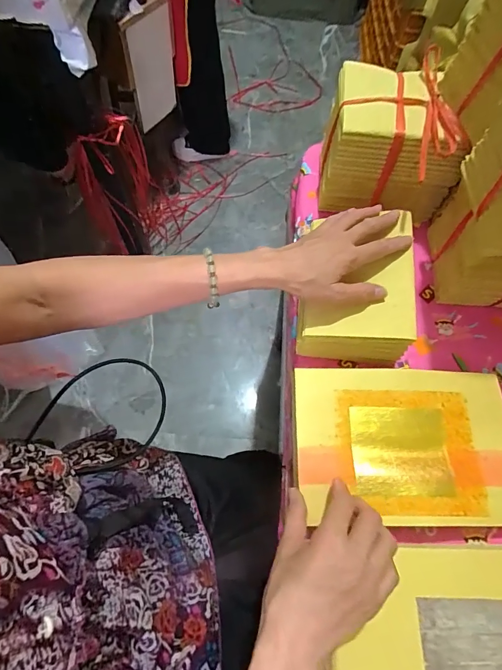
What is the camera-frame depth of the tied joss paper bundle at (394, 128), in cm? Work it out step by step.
Edge pixels: (429, 52), (429, 219)
Actual size across the view ≈ 22.2 cm
Apparent size = 219 - 52 = 167 px
Focal length ≈ 390 px
Depth = focal length * actual size / apparent size = 390 * 22.2 / 167 = 51.8 cm
